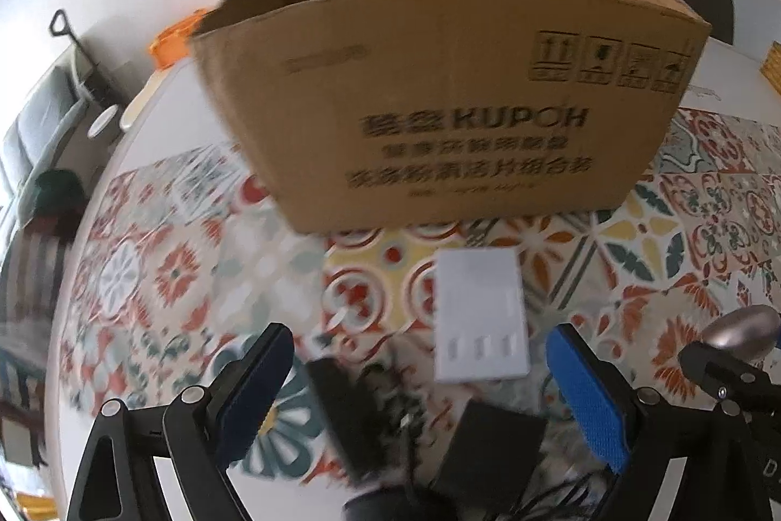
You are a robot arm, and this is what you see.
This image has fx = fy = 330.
In the camera image, which way should you move to go from the black bar toward the black adapter, left or right? -> right
Sweeping your eyes across this photo in one direction, from which side, left or right, should you start so that the black adapter is seen before the black bar? -> right
